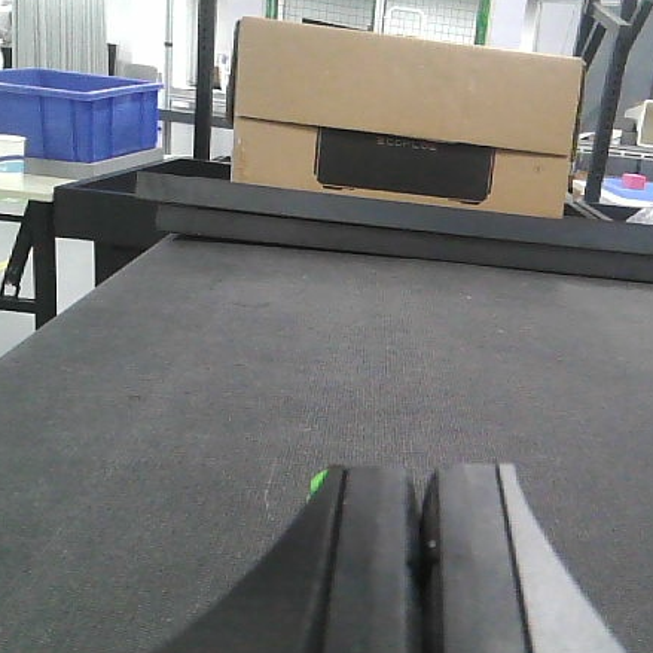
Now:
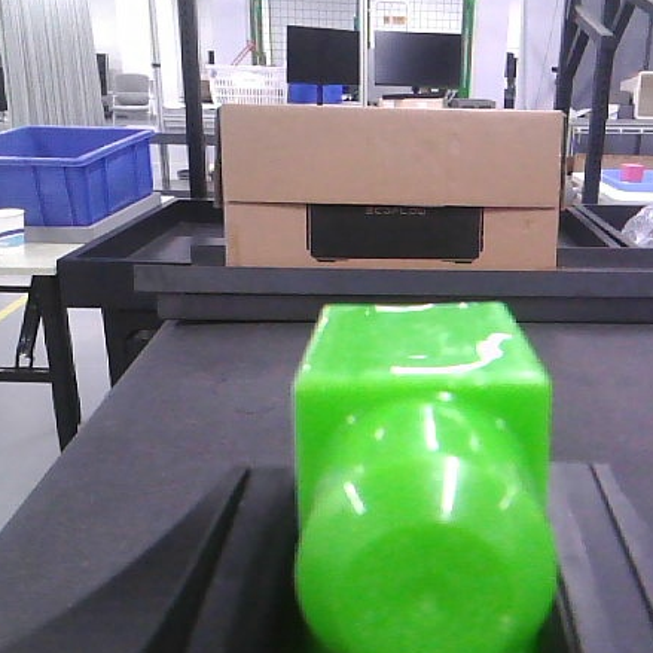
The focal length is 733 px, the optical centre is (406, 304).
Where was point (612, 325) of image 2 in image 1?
[613, 280]
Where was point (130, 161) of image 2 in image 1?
[137, 110]
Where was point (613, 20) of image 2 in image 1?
[631, 16]
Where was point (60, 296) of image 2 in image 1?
[54, 225]
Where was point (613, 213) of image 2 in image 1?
[614, 211]
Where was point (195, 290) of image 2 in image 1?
[197, 203]
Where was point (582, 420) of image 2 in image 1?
[583, 341]
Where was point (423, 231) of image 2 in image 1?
[432, 167]
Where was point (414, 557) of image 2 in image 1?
out of view
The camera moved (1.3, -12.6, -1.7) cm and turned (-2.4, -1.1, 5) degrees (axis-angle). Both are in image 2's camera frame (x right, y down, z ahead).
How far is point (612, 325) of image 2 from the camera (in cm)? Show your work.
In image 1: (613, 280)
Lens distortion: small
Corrected for the turn = (613, 280) rotated by (2.4, 1.1, -5) degrees = (625, 230)
Shift in y = 230 − 325 = -95 px
Pixels from centre = 230 − 304 = -74 px
Depth = (focal length × move down − pixels from centre × move ahead) / shift = (733 × (-12.6) − (-74) × (-1.7)) / (-95) = (-9235.8 − 125.8) / (-95) = -9361.6 / (-95) = 98.5 cm
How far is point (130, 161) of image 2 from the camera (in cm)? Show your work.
In image 1: (137, 110)
Lens distortion: small
Corrected for the turn = (137, 110) rotated by (2.4, 1.1, -5) degrees = (133, 102)
Shift in y = 102 − 161 = -59 px
Pixels from centre = 102 − 304 = -202 px
Depth = (focal length × move down − pixels from centre × move ahead) / shift = (733 × (-12.6) − (-202) × (-1.7)) / (-59) = (-9235.8 − 343.4) / (-59) = -9579.2 / (-59) = 162.4 cm
